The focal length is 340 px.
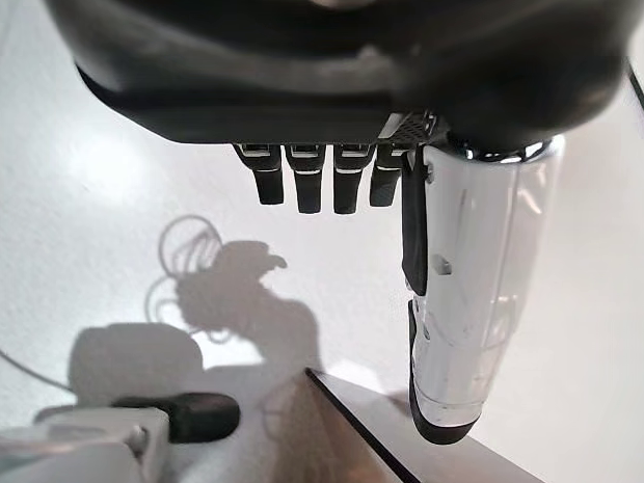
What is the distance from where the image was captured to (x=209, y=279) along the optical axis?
22.63 inches

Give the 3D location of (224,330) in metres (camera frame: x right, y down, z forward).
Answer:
(-0.160, 0.147, 0.563)

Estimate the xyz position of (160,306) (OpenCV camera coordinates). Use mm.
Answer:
(-254, 103, 541)

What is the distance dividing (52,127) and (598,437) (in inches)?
49.35

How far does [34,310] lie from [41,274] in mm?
50

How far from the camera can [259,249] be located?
0.616 metres

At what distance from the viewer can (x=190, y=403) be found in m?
0.514

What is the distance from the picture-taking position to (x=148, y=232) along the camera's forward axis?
562mm

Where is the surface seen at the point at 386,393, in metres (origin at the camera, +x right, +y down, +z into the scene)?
(0.120, 0.281, 0.628)

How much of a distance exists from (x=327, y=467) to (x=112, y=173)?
1.971 feet

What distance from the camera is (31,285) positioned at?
498 millimetres

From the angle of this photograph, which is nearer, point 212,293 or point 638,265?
point 212,293

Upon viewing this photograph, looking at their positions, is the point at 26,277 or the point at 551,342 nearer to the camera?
the point at 26,277

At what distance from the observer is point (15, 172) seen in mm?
525

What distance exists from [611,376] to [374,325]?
641 mm

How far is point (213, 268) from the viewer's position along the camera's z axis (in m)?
0.582

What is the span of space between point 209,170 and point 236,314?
264mm

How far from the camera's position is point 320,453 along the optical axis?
0.564m

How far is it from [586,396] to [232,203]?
2.928 feet

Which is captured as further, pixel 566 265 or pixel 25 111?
pixel 566 265

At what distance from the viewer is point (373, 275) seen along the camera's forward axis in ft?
2.223
